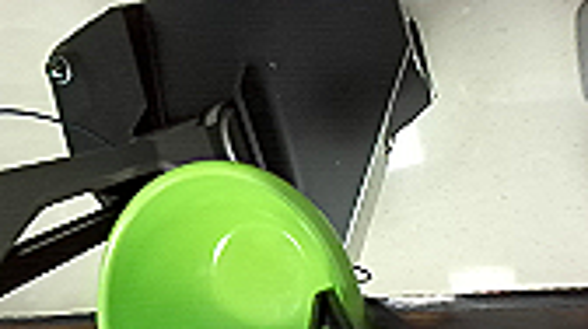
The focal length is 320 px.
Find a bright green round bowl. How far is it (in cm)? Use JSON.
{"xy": [225, 253], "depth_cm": 18.3}
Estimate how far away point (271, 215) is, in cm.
16.9
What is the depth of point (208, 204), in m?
0.172
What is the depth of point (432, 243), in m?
0.729
